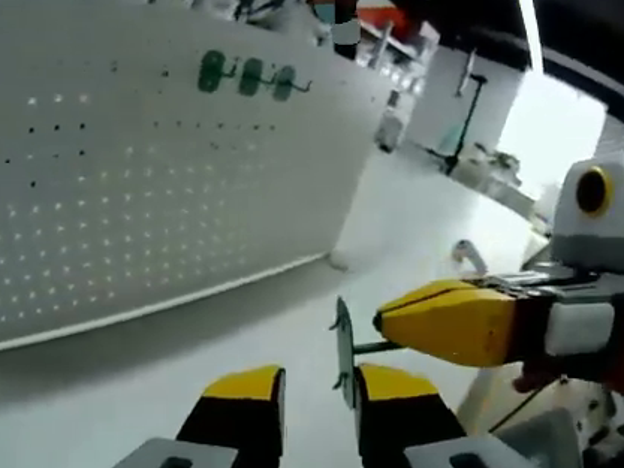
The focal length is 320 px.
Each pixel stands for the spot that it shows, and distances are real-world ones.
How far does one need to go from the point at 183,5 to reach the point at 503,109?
16.481 ft

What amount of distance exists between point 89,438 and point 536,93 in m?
6.046

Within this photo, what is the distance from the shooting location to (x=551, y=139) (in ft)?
12.995

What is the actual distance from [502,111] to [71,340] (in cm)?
585.0

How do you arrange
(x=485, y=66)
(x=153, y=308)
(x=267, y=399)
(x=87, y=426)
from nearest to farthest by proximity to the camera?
(x=267, y=399) < (x=87, y=426) < (x=153, y=308) < (x=485, y=66)

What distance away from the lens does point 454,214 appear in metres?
1.195

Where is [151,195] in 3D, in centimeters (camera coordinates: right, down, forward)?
(-17.5, -4.1, 31.4)

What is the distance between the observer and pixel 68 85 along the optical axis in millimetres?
190

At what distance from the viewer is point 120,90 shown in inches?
9.02

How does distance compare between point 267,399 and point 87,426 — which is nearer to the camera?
point 267,399

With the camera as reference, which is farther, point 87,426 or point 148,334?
point 148,334

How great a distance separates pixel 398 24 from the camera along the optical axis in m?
3.716

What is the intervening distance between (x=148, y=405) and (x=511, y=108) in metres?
5.832

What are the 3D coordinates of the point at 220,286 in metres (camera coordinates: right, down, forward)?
(-0.141, 0.082, 0.477)

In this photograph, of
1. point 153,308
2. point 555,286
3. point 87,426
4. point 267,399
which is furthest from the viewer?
point 153,308

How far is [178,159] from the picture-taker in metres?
0.317

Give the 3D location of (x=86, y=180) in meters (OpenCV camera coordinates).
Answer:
(-0.219, -0.049, 0.249)

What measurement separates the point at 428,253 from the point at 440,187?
0.854 m

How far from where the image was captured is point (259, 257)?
510mm

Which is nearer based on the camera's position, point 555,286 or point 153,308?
point 555,286

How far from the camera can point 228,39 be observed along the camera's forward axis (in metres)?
0.275

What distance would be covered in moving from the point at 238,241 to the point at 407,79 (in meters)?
4.648

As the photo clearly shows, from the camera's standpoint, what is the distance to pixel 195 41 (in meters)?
0.252
